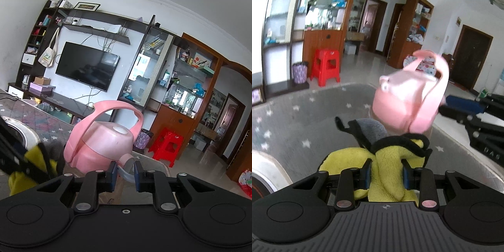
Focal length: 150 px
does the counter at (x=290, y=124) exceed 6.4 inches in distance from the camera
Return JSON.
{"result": true}
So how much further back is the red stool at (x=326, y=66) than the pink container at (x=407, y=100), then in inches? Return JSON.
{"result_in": 66.6}
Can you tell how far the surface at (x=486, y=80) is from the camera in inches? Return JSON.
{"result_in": 123.0}
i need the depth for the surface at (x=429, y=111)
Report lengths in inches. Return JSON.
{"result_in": 5.4}
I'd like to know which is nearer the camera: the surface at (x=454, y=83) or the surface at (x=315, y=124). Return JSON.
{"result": "surface at (x=315, y=124)"}
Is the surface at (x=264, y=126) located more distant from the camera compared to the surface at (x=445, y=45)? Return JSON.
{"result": false}
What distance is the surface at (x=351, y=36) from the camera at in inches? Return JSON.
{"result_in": 139.2}
